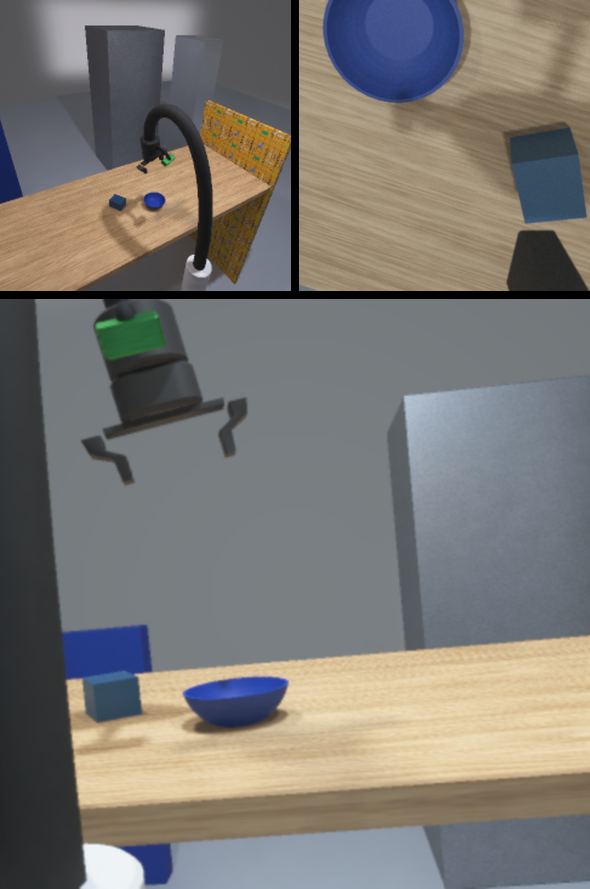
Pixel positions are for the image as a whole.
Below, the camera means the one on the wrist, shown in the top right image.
- Do we move right or left to line up with the block? Tell me briefly.
- Relative to the gripper, the block is on the right.
- Along the approach axis only, how far from the fingertips to the block (cm)? Tell me briefly.
- The approach depth from the fingertips to the block is about 18 cm.
